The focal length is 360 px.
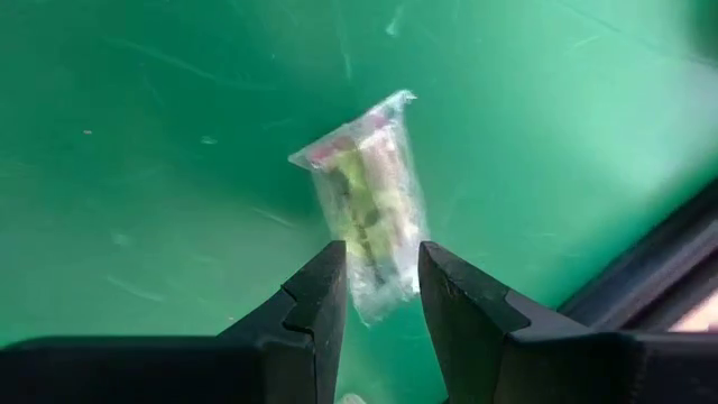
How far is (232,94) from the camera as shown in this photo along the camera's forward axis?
0.326 feet

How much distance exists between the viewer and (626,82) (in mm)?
147

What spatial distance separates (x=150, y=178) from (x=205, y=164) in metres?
0.015

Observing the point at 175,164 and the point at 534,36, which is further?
the point at 534,36

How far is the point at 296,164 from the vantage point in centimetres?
11.4

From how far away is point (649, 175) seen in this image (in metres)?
0.178

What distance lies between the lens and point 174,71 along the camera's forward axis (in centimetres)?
9.2

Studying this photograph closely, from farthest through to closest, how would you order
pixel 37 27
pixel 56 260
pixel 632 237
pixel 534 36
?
1. pixel 632 237
2. pixel 534 36
3. pixel 56 260
4. pixel 37 27

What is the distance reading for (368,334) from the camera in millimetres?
157

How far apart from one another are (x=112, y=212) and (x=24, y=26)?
0.047m

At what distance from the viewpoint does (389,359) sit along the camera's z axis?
0.169 meters

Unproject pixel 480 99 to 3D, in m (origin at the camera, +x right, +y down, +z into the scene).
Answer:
(0.042, -0.035, 0.127)

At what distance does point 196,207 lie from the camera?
4.27 inches

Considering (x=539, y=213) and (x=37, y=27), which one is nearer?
(x=37, y=27)

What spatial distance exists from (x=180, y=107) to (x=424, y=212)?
0.089 m

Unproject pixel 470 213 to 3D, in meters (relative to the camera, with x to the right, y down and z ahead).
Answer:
(0.045, 0.005, 0.147)

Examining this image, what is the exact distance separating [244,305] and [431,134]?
89mm
